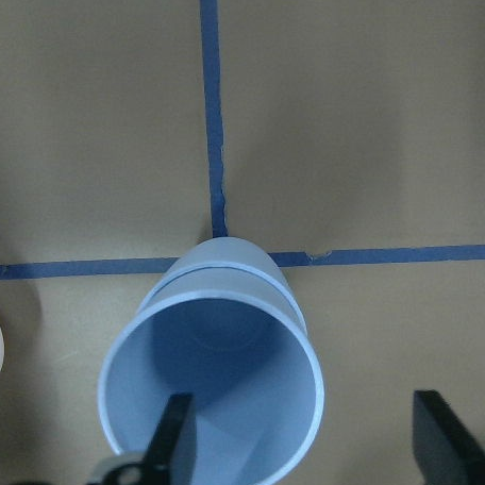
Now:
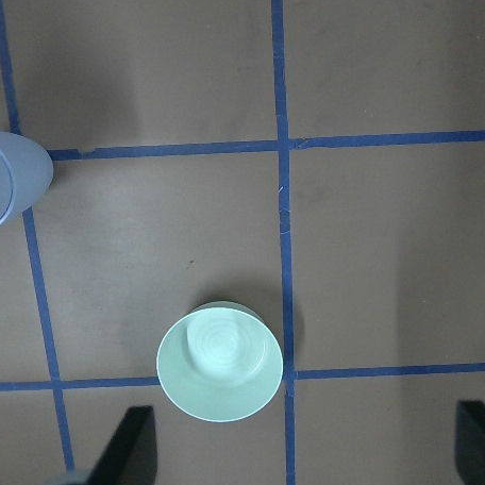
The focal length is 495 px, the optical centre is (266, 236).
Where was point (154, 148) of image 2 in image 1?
[417, 251]
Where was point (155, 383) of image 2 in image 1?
out of view
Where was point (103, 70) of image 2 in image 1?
[357, 142]
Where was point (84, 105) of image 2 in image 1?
[323, 191]
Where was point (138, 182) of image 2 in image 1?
[388, 297]
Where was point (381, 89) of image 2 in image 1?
out of view
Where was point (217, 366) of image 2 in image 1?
out of view
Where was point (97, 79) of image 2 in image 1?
[347, 154]
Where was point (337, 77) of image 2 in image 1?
out of view
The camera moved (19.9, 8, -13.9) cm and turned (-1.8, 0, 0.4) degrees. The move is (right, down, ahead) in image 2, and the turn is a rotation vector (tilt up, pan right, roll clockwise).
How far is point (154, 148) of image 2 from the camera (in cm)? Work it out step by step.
In image 1: (417, 251)
Lens distortion: small
Without the rotation = (417, 251) rotated by (1.8, 0, -0.4) degrees = (417, 234)
Parallax in x = 417 - 154 = 263 px
Pixels from centre = 417 - 266 = 151 px
Depth = (focal length * move right - pixels from centre * move ahead) / parallax = (495 * 19.9 - 151 * (-13.9)) / 263 = (9850.5 - (-2098.9)) / 263 = 11949.4 / 263 = 45.4 cm
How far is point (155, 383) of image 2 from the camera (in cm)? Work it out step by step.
In image 1: out of view, so can't triangulate
Depth ~ 51.8 cm
